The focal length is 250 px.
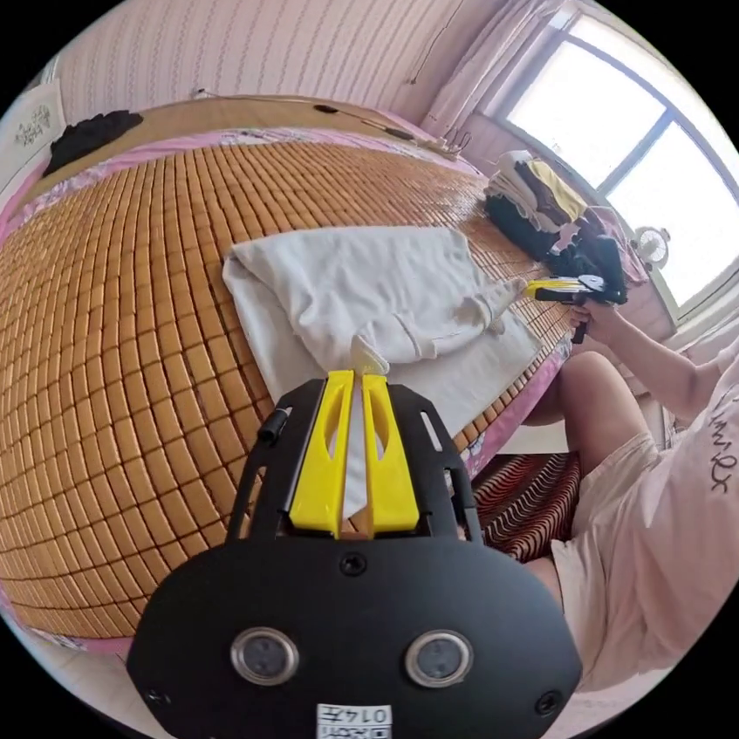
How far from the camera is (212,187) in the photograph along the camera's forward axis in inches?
11.90

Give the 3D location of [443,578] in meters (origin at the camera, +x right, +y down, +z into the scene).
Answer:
(0.017, 0.046, 0.042)

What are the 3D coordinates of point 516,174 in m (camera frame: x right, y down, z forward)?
(0.432, -0.566, 0.505)

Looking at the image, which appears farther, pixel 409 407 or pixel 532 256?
pixel 532 256

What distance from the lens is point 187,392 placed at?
0.600 feet

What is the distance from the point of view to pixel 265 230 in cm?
29.5

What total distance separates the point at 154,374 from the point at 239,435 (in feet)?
0.338

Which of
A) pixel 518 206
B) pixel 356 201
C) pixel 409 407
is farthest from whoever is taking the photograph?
pixel 518 206

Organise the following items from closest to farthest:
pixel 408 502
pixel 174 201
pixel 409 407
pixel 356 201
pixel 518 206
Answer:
pixel 408 502
pixel 409 407
pixel 174 201
pixel 356 201
pixel 518 206

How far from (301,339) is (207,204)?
0.303 meters

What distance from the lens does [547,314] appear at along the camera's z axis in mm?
507

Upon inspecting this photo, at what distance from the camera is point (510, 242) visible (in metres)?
0.625

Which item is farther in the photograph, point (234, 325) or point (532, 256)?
point (532, 256)

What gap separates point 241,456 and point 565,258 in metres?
0.990

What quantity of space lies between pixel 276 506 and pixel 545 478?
466mm

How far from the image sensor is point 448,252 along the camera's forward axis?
1.381ft

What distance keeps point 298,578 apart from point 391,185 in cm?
68.0

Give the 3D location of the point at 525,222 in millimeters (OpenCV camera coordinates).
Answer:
(479, -448, 581)

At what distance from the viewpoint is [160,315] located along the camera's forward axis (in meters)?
0.196

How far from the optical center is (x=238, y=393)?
20.1cm

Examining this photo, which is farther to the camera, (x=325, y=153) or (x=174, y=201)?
(x=325, y=153)

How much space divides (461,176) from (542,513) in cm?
116.8

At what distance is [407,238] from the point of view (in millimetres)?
384
